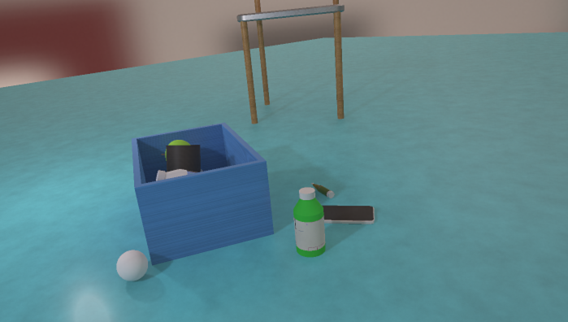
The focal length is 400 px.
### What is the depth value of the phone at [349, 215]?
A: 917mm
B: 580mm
A: 917mm

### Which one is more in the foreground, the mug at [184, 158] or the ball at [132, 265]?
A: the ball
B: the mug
A: the ball

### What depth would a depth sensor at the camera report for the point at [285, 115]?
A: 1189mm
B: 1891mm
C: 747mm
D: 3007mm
B: 1891mm

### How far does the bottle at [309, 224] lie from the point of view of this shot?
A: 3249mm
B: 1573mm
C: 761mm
C: 761mm

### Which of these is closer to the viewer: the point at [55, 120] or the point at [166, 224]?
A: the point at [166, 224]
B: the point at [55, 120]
A: the point at [166, 224]

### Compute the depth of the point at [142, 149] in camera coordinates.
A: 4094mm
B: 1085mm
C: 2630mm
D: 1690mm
B: 1085mm

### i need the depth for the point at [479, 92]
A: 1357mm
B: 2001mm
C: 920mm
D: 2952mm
B: 2001mm

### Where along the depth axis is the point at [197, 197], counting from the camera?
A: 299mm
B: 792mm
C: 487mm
B: 792mm

